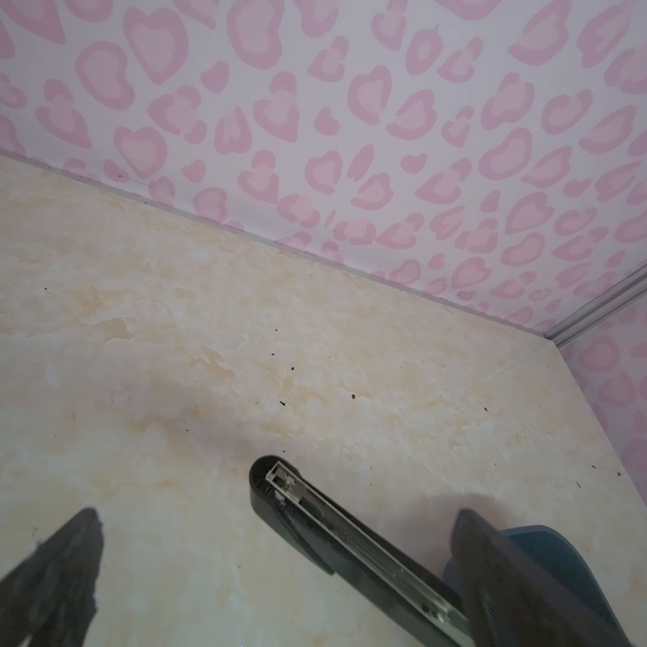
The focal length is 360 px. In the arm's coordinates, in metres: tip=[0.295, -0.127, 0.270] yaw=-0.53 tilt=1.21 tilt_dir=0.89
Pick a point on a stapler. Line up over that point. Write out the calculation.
Stapler: at (329, 532)
Spot straight below the gripper: (137, 619)
Offset right in the image ≈ 0.072 m
Offset up in the image ≈ 0.026 m
Image right, in the arm's axes = (cos(yaw), sin(yaw)) = (cos(-0.53), sin(-0.53)) = (0.863, -0.506)
Image up, in the arm's axes = (-sin(yaw), cos(yaw)) = (0.506, 0.863)
Move = offset right × image right + offset up × image up = 0.072 × (0.863, -0.506) + 0.026 × (0.506, 0.863) = (0.075, -0.014) m
New position = tip + move = (0.295, -0.127) + (0.075, -0.014) = (0.370, -0.141) m
Length of the move = √(0.075² + (-0.014)²) = 0.076 m
Lined up to begin with (within 0.02 m)? 0.076 ≥ 0.02, so no
